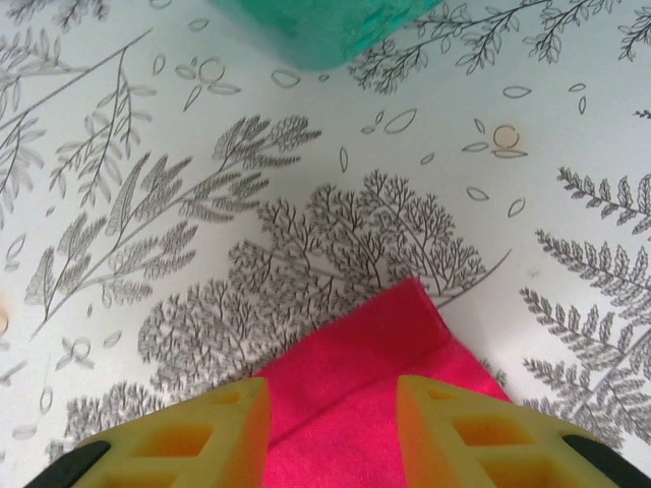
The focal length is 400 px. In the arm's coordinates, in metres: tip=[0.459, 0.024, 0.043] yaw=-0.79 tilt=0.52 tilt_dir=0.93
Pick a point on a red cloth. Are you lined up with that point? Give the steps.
Red cloth: at (333, 385)
Where the gripper would land: (339, 368)
Error right in the image ≈ -0.001 m
Error up in the image ≈ -0.006 m
Image right, in the arm's axes = (cos(yaw), sin(yaw)) = (cos(-0.79), sin(-0.79)) = (0.704, -0.710)
Image up, in the arm's axes = (-sin(yaw), cos(yaw)) = (0.710, 0.704)
Move = error right * image right + error up * image up = -0.001 * (0.704, -0.710) + (-0.006) * (0.710, 0.704) = (-0.005, -0.004) m
Target = tip + move = (0.459, 0.024) + (-0.005, -0.004) = (0.454, 0.020) m
Distance to move = sqrt((-0.005)^2 + (-0.004)^2) = 0.006 m
Lined up (within 0.02 m)? 0.006 < 0.02, so yes
